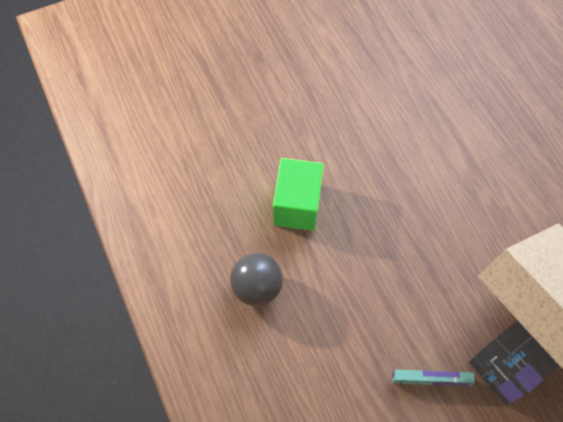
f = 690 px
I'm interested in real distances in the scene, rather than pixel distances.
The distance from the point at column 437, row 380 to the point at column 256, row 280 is 18 centimetres.
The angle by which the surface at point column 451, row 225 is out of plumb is 90°.
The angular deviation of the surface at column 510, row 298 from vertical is 42°.
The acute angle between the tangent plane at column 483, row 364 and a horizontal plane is 90°.
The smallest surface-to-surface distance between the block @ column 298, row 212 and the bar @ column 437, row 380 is 15 centimetres.
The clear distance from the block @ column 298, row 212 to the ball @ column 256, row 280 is 4 centimetres.
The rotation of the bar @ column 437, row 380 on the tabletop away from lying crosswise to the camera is 2°.
